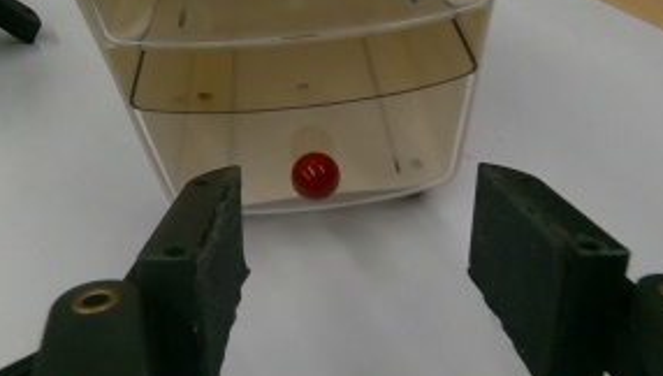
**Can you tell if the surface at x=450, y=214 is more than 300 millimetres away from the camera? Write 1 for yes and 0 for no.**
0

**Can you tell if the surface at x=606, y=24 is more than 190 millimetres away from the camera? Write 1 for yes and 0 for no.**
1

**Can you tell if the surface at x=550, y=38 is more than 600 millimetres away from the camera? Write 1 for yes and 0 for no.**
0

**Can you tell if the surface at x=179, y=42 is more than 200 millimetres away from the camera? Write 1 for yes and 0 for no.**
0

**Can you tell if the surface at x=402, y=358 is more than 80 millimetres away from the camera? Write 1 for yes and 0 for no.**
1

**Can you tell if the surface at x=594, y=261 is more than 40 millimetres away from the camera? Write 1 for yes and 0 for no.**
1

